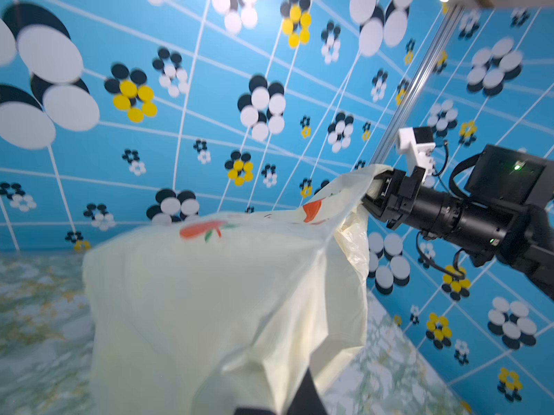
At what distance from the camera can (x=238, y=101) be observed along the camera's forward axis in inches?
24.63

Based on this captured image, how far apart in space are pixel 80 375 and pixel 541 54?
124.4cm

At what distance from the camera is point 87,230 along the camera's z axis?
64.6cm

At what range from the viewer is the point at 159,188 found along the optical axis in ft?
2.19

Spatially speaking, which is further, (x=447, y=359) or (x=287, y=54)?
(x=447, y=359)

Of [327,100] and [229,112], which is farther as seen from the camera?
[327,100]

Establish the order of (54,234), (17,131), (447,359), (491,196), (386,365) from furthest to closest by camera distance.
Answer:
(447,359) > (386,365) > (54,234) > (17,131) > (491,196)

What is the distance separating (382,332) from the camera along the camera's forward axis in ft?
2.55

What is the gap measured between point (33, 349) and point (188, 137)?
1.652 ft

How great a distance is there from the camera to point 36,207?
22.31 inches

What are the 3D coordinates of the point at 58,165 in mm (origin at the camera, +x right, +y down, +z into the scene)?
(-506, -94, 538)

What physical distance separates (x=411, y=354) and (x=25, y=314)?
98.8 centimetres

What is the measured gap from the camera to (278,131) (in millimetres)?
726

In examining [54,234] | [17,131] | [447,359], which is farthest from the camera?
[447,359]

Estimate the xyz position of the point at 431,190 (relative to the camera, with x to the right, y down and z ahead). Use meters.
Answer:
(0.203, -0.022, 0.303)

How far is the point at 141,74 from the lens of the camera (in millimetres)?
505

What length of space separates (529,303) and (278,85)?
849 mm

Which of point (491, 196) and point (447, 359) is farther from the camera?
point (447, 359)

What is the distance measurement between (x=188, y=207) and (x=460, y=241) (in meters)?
0.68

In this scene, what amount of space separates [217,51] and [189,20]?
7.8 cm

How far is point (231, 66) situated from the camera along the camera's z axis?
1.873 feet

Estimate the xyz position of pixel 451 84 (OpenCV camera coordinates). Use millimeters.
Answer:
(585, -386, 751)

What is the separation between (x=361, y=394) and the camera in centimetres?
60.0
